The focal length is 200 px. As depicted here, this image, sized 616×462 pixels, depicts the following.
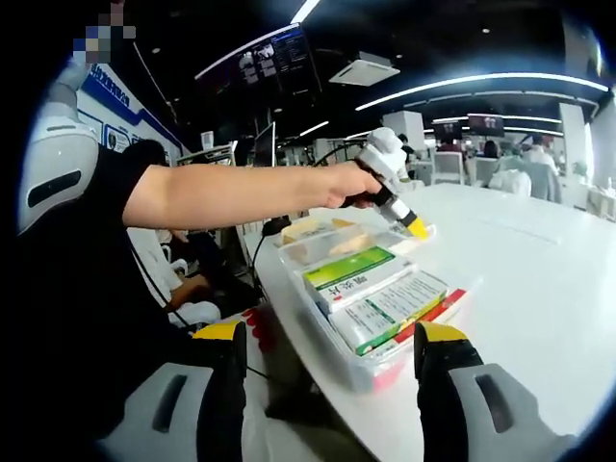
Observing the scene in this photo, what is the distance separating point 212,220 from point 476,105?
5743mm

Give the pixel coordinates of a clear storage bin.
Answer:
(339,345)

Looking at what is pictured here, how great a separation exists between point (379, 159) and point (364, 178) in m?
0.043

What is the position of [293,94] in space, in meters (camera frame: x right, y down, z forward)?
(-0.155, -0.599, 0.712)

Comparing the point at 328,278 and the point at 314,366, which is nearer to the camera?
the point at 314,366

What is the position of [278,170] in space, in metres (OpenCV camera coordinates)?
(-0.069, -0.087, 0.261)

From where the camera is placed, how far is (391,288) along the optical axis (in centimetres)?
20.7

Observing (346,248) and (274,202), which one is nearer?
(274,202)

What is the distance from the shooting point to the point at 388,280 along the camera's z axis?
0.711ft

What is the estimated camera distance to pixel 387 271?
0.753ft

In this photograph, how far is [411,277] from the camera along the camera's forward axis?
217 millimetres

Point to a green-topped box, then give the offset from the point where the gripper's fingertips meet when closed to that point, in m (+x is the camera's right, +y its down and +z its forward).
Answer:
[351, 272], offset (0.015, -0.011, 0.109)

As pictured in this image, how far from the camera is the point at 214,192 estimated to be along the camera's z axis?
226 mm

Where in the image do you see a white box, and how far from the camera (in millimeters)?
[390,306], 182 millimeters

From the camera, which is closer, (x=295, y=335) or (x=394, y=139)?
(x=295, y=335)

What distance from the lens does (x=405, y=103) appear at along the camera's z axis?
4.173m

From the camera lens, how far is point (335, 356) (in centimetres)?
18.8

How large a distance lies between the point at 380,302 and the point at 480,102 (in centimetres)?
571.1

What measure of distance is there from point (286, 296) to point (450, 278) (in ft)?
0.857

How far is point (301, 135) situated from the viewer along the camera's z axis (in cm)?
489.8
